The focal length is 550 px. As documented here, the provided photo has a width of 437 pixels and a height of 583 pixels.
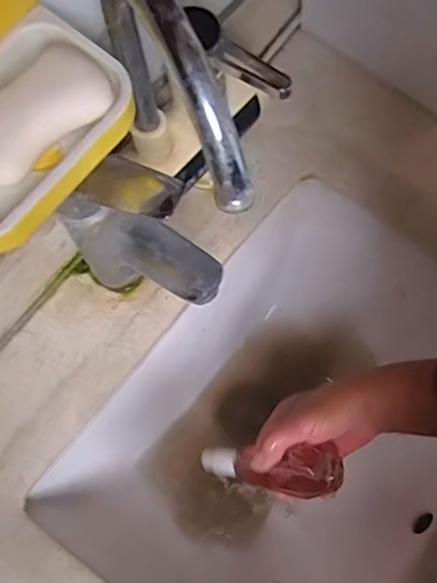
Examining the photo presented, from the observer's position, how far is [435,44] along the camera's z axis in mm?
503

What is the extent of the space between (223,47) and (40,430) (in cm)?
32.1

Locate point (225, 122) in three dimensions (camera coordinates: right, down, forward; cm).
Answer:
(0.4, -7.3, 27.1)

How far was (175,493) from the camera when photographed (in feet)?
1.81

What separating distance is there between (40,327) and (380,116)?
36.4 cm

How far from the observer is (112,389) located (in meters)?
0.48

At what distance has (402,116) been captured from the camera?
0.54m

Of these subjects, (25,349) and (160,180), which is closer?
(160,180)

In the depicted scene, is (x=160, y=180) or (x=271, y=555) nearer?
(x=160, y=180)

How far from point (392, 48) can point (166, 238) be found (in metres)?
0.30

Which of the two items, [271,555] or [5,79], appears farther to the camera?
[271,555]

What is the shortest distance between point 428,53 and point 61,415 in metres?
0.44

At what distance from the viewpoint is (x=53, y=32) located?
35.5 cm

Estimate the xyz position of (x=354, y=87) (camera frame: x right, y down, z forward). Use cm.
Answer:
(13.0, -18.5, 56.1)

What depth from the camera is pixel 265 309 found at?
63.9 cm

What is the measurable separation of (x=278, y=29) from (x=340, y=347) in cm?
32.2

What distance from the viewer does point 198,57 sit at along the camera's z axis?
26.5cm

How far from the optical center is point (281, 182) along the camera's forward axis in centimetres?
55.3

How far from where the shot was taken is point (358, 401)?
42.8 centimetres

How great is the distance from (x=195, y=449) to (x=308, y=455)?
0.17 metres

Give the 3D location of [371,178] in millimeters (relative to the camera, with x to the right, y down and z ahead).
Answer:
(144, -100, 537)
